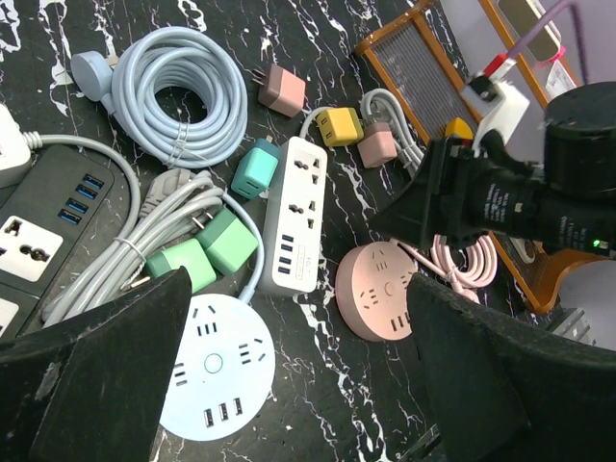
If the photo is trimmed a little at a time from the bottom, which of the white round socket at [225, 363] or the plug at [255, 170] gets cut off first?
the white round socket
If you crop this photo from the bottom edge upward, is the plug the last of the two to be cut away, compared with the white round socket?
yes
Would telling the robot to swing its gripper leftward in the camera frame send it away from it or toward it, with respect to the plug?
toward it
